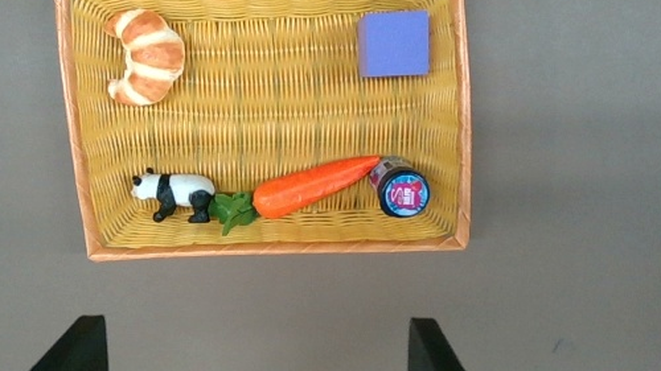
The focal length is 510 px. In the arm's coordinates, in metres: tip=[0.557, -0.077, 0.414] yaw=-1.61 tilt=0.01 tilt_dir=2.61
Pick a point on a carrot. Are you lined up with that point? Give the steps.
Carrot: pixel (292, 192)
Spot straight below the gripper: (283, 174)
Offset right in the image ≈ 0.010 m
Offset up in the image ≈ -0.017 m
Image right, in the arm's axes = (cos(yaw), sin(yaw)) = (cos(-1.61), sin(-1.61)) = (-0.039, -0.999)
Image up, in the arm's axes = (-sin(yaw), cos(yaw)) = (0.999, -0.039)
Move = offset right · image right + offset up · image up = 0.010 · (-0.039, -0.999) + (-0.017) · (0.999, -0.039) = (-0.017, -0.009) m
Goal = tip + move = (0.557, -0.077) + (-0.017, -0.009) = (0.540, -0.086) m
Length of the move = √((-0.017)² + (-0.009)²) = 0.019 m
Lined up (within 0.02 m)? 0.019 < 0.02, so yes
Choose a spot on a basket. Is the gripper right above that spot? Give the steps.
Basket: pixel (269, 102)
Spot straight below the gripper: (283, 174)
Offset right in the image ≈ -0.015 m
Offset up in the image ≈ 0.079 m
Image right, in the arm's axes = (cos(yaw), sin(yaw)) = (cos(-1.61), sin(-1.61)) = (-0.039, -0.999)
Image up, in the arm's axes = (-sin(yaw), cos(yaw)) = (0.999, -0.039)
Move = offset right · image right + offset up · image up = -0.015 · (-0.039, -0.999) + 0.079 · (0.999, -0.039) = (0.080, 0.012) m
Goal = tip + move = (0.557, -0.077) + (0.080, 0.012) = (0.637, -0.065) m
Length of the move = √(0.080² + 0.012²) = 0.081 m
Lined up (within 0.02 m)? 0.081 ≥ 0.02, so no
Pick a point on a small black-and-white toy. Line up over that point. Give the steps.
Small black-and-white toy: pixel (175, 189)
Spot straight below the gripper: (283, 174)
Offset right in the image ≈ -0.117 m
Offset up in the image ≈ -0.012 m
Image right, in the arm's axes = (cos(yaw), sin(yaw)) = (cos(-1.61), sin(-1.61)) = (-0.039, -0.999)
Image up, in the arm's axes = (-sin(yaw), cos(yaw)) = (0.999, -0.039)
Move = offset right · image right + offset up · image up = -0.117 · (-0.039, -0.999) + (-0.012) · (0.999, -0.039) = (-0.007, 0.117) m
Goal = tip + move = (0.557, -0.077) + (-0.007, 0.117) = (0.550, 0.040) m
Length of the move = √((-0.007)² + 0.117²) = 0.117 m
Lined up already (within 0.02 m)? 0.117 ≥ 0.02, so no
